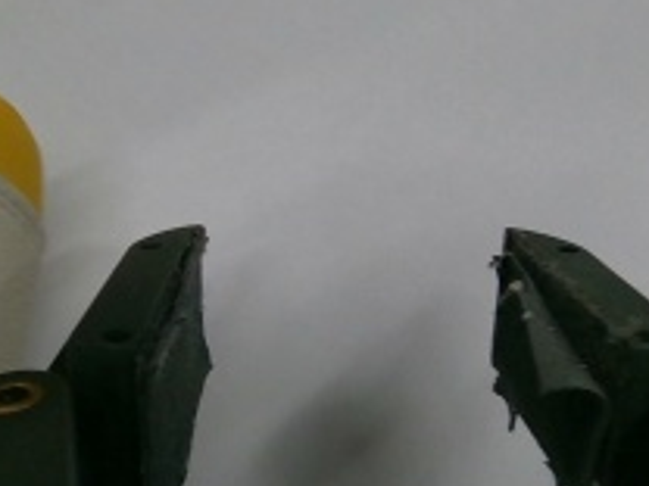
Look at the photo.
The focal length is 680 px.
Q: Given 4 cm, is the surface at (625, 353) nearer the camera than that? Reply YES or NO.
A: NO.
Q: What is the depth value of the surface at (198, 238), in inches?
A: Roughly 3.9 in.
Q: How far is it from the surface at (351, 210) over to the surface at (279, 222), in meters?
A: Roughly 0.017 m.
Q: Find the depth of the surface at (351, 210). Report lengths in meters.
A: Roughly 0.155 m.
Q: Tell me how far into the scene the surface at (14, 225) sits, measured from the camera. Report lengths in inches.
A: Roughly 4.1 in.
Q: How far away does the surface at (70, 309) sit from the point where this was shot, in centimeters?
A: Roughly 13.0 cm.
